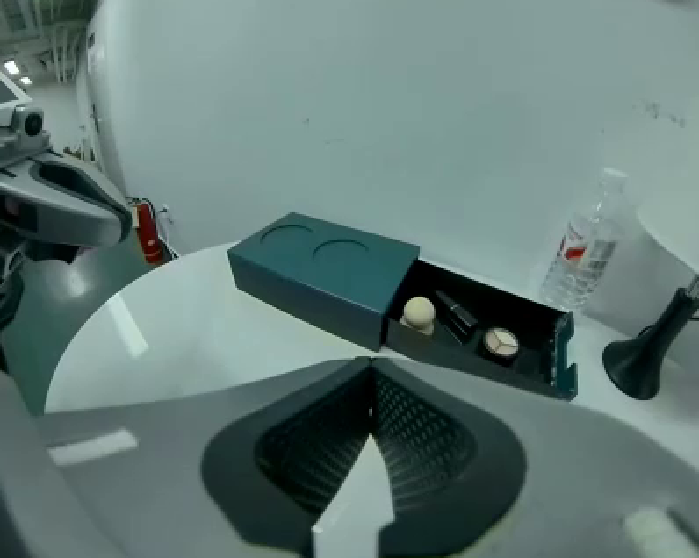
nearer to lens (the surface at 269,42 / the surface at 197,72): the surface at 269,42
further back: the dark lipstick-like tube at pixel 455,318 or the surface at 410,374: the dark lipstick-like tube at pixel 455,318
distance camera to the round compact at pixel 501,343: 293 mm
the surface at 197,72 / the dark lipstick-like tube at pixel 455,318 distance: 976 mm
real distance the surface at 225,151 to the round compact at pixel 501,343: 825 mm
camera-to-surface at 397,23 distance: 278 mm
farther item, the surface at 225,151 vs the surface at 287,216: the surface at 225,151
